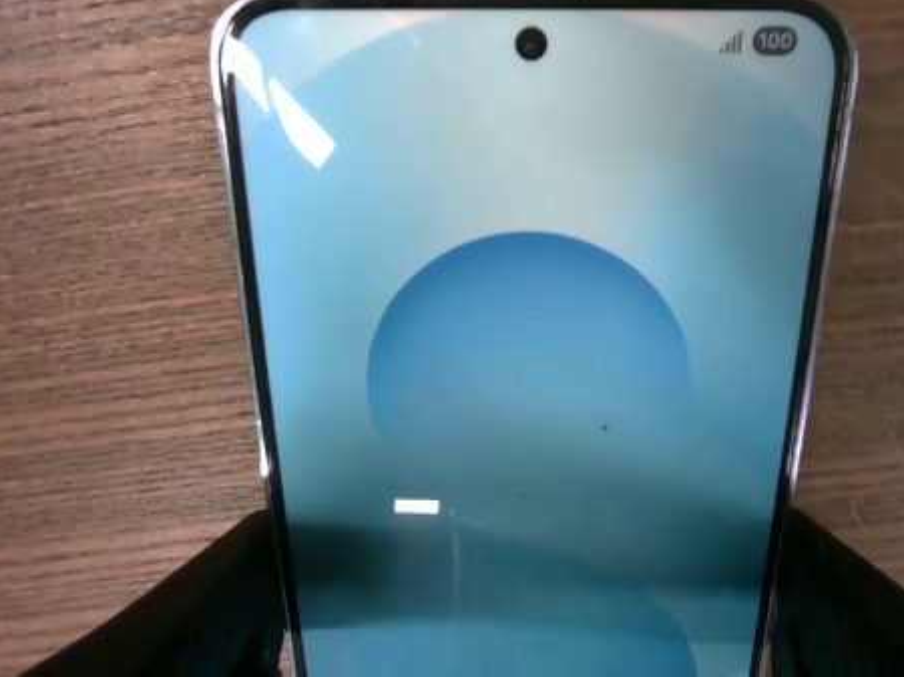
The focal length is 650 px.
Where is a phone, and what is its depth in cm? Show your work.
Location: (533, 163)
Opposite edges: (248, 331), (814, 331)
Apparent size = 814 - 248 = 566 px
Actual size ≈ 6.7 cm
Distance = focal length × actual size / apparent size = 650 × 6.7 / 566 = 7.7 cm
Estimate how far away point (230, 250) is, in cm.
8.7
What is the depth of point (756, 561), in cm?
8.6
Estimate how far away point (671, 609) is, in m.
0.088
